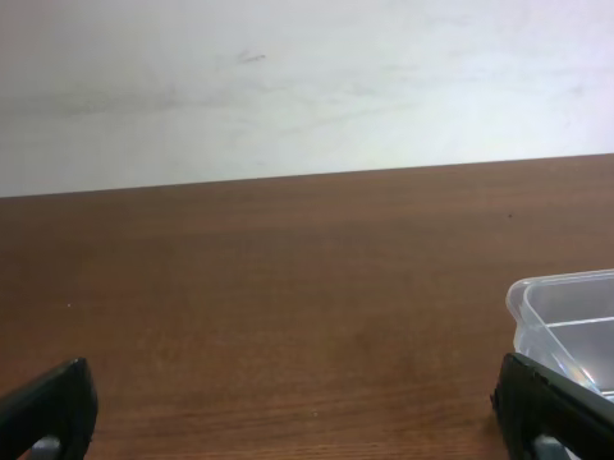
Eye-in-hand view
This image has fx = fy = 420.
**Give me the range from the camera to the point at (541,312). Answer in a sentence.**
Its depth is about 9.4 inches.

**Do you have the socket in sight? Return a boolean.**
false

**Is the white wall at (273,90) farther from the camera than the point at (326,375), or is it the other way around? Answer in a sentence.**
The farther one is the white wall at (273,90).

